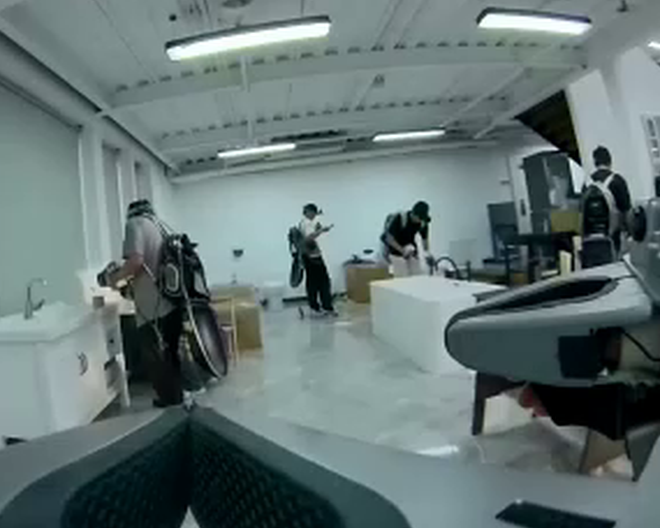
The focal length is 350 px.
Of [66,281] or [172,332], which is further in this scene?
[66,281]

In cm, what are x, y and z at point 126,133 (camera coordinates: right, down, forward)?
(-241.4, -167.1, 364.2)

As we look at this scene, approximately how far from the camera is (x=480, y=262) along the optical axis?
6028 millimetres

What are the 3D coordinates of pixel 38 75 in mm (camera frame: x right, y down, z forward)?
(-2072, -1489, 1790)

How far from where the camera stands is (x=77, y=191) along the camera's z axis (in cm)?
262.6

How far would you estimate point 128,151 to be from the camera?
375.6cm

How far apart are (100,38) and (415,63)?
118.77 inches

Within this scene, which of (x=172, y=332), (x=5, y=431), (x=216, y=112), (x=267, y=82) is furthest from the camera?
(x=216, y=112)

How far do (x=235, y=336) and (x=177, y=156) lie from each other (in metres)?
2.701

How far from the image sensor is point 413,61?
3.487 metres

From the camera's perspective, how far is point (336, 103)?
15.239ft

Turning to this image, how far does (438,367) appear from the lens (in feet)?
9.481

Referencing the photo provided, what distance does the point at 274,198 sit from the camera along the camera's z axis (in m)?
5.029

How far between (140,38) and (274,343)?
10.849 feet

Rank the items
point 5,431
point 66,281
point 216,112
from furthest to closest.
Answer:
1. point 216,112
2. point 66,281
3. point 5,431

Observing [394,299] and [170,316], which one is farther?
[394,299]

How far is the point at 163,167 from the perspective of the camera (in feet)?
14.424

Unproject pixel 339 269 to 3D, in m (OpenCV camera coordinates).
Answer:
(0.139, 0.085, 5.381)

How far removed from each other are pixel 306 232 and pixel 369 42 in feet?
8.369

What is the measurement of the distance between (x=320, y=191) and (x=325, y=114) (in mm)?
1091

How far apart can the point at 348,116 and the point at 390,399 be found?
387.0cm

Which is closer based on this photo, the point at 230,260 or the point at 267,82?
the point at 267,82

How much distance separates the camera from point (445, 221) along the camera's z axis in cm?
579.9
